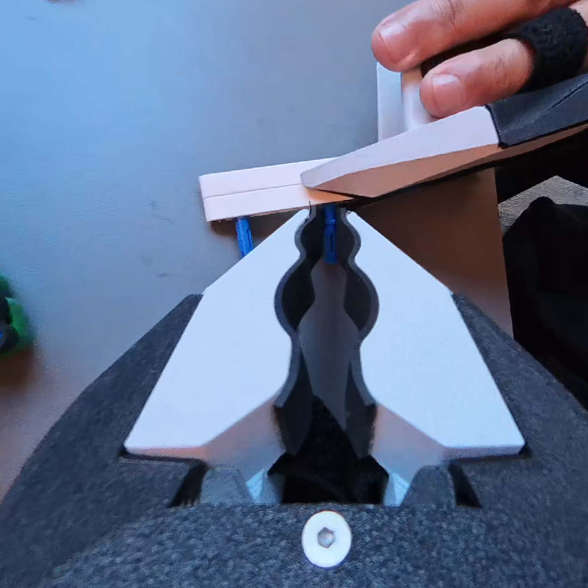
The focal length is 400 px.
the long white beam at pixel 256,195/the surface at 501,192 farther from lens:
the surface at 501,192
